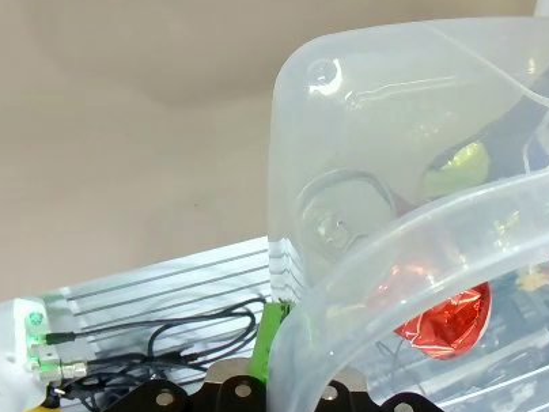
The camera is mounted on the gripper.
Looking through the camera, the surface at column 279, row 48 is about 0.276 metres away.
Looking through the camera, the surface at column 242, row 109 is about 0.295 metres away.
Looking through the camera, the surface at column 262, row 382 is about 0.118 metres away.
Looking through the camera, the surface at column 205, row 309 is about 0.626 metres away.
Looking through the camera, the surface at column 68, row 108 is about 0.254 metres away.
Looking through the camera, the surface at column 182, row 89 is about 0.272 metres away.
